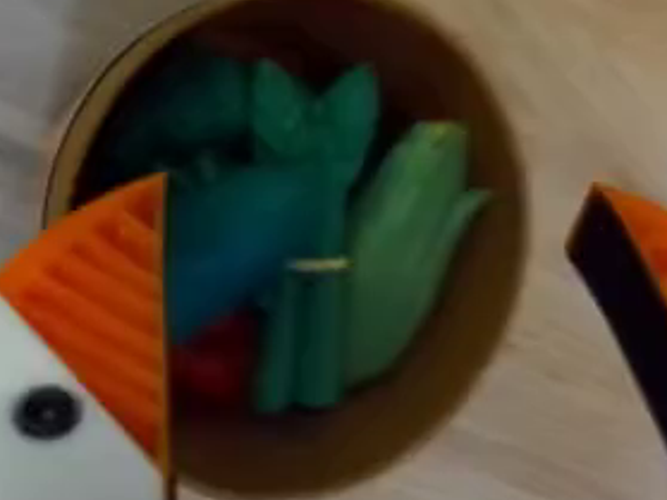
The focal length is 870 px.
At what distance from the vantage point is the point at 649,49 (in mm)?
423

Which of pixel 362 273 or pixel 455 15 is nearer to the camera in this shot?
pixel 362 273

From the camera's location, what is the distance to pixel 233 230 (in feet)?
0.811

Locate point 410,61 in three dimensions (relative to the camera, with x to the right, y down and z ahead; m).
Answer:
(0.023, -0.058, 0.276)

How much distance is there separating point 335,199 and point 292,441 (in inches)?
3.04

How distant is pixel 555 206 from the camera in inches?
15.95

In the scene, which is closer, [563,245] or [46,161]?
[46,161]

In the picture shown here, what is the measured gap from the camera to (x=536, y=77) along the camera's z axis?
1.297 feet

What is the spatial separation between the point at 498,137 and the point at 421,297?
53 mm

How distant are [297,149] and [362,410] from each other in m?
0.085

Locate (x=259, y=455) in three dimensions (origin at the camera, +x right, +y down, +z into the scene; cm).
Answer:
(-2.3, 6.3, 27.1)

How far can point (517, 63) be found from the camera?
15.35 inches

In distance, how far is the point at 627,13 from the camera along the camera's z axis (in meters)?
0.415

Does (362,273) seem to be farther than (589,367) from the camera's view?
No

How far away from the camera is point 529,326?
403mm

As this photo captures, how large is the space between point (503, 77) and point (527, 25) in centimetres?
2.5

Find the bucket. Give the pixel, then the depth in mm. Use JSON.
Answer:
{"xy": [464, 386], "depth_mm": 281}

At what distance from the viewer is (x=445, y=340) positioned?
28.6 centimetres
